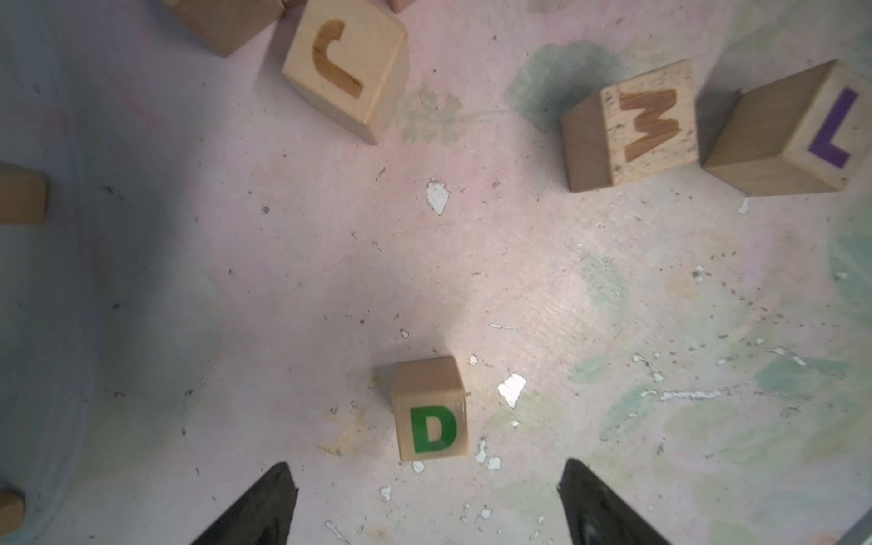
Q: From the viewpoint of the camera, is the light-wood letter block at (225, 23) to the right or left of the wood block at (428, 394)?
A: Left
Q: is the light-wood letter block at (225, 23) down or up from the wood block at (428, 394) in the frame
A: Up
